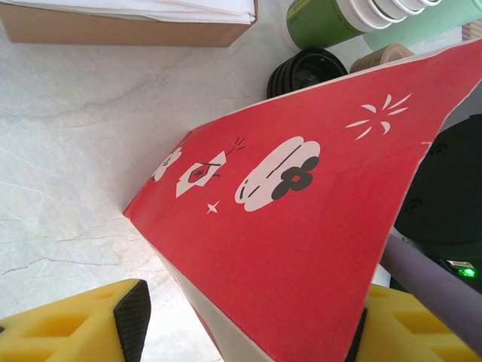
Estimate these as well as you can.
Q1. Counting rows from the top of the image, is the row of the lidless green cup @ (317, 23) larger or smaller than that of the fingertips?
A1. Smaller.

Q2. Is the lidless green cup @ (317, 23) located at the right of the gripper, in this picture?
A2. Yes.

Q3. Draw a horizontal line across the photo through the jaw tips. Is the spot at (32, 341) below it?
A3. Yes.

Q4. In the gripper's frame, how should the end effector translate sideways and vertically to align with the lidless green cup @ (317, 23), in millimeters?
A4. Right: 88 mm, then up: 88 mm.

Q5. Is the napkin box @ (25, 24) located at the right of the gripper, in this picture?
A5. No.

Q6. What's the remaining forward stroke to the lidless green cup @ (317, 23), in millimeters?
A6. 296 mm.

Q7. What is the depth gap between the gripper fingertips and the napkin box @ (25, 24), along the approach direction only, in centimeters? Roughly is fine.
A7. 17 cm.

